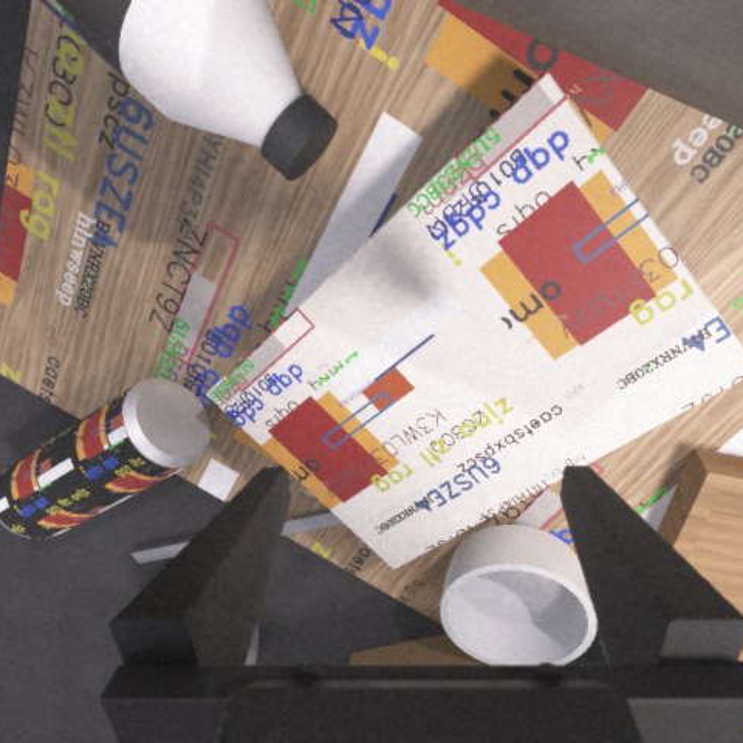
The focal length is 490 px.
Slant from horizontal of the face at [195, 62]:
27 degrees
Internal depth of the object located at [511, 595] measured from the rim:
1.1 inches
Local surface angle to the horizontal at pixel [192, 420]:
90 degrees
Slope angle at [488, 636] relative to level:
86 degrees
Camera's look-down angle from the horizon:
61 degrees
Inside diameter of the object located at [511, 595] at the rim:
3.1 inches
